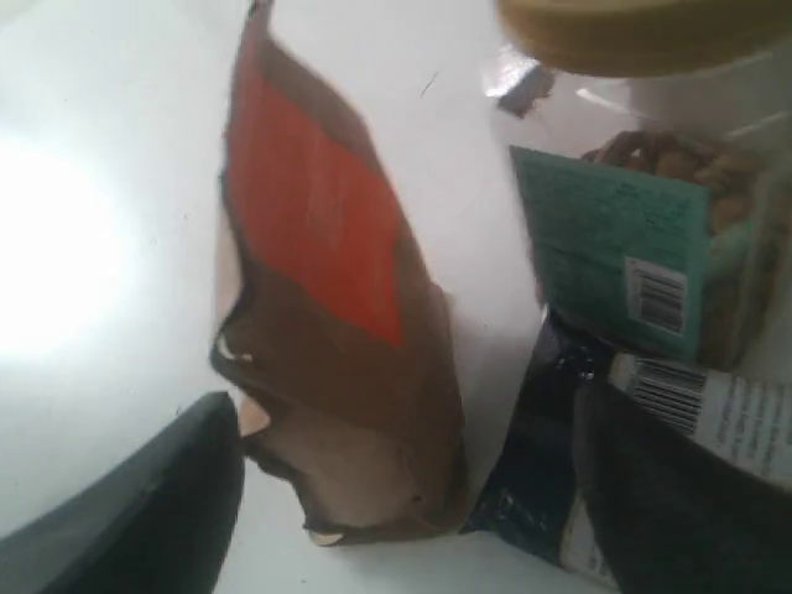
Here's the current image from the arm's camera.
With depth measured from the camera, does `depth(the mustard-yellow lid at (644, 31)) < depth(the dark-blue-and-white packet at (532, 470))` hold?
yes
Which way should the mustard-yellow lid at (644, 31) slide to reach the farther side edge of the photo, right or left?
left
